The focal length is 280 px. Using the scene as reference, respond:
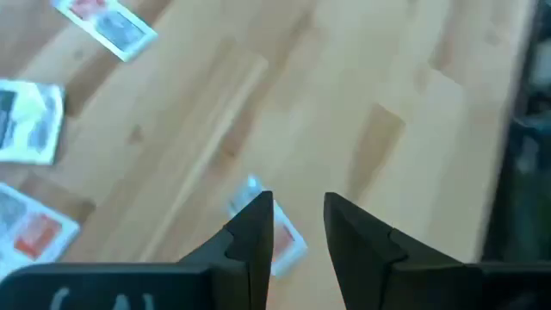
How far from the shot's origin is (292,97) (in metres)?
0.221

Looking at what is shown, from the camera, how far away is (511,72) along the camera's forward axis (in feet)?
0.953

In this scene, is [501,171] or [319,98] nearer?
[319,98]

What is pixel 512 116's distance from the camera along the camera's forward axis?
27.4 cm

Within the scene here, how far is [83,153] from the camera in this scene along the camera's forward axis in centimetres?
17.6

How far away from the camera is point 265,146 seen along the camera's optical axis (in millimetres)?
207

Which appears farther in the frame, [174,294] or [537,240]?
[537,240]

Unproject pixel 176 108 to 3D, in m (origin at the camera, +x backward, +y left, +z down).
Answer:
(-0.197, 0.071, -0.035)

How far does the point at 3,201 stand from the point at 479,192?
349 millimetres

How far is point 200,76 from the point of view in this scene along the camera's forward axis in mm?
206

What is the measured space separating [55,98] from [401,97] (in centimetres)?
26.4

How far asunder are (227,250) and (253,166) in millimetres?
141

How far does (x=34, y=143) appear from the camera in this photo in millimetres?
170

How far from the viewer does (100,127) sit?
0.597 ft

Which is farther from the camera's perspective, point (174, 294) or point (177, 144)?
point (177, 144)

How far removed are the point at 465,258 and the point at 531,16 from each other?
298mm

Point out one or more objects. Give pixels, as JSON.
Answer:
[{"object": "packet", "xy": [277, 234]}]

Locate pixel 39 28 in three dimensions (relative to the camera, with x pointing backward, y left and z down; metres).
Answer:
(-0.186, 0.160, -0.087)
